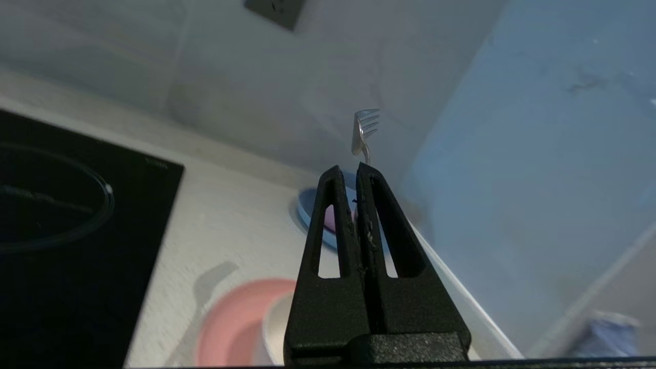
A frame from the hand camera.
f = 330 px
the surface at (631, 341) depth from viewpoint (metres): 0.409
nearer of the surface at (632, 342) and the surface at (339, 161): surface at (632, 342)
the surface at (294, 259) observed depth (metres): 0.436
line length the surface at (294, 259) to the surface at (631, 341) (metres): 0.433
